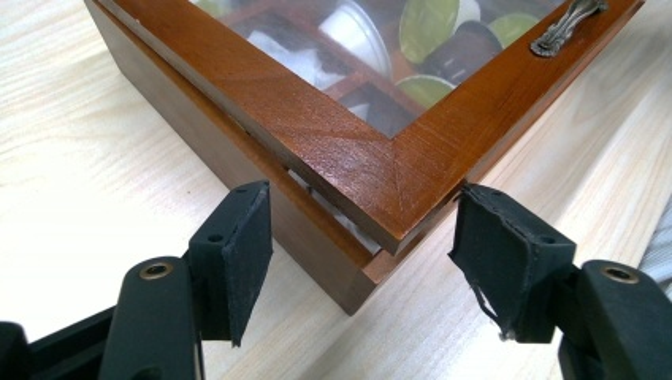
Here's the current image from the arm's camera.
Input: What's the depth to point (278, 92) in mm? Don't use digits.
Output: Ninety-seven millimetres.
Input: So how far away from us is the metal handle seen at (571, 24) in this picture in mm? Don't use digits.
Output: One hundred thirty millimetres.
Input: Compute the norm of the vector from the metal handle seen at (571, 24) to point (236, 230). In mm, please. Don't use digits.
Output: One hundred forty-four millimetres.
